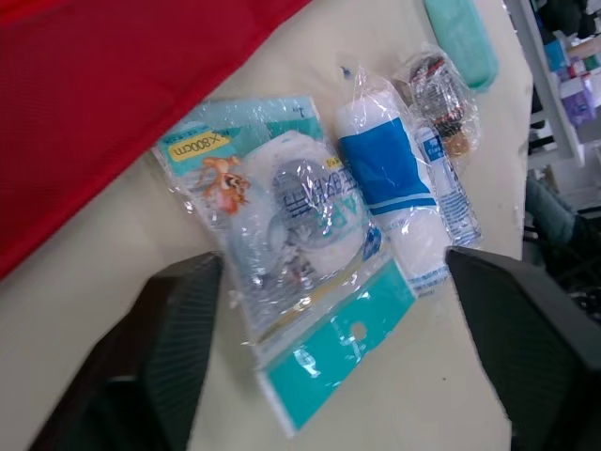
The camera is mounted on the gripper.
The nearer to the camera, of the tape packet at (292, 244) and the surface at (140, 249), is the surface at (140, 249).
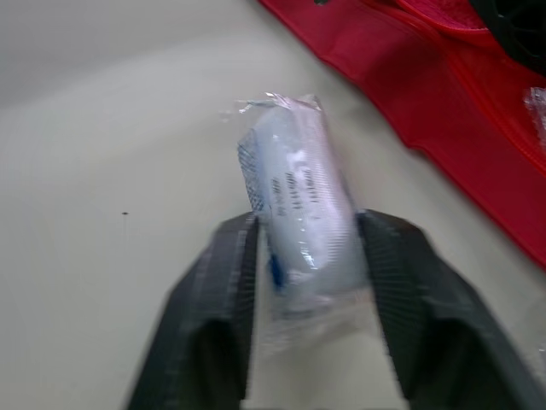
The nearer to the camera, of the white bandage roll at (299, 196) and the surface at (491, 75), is the white bandage roll at (299, 196).
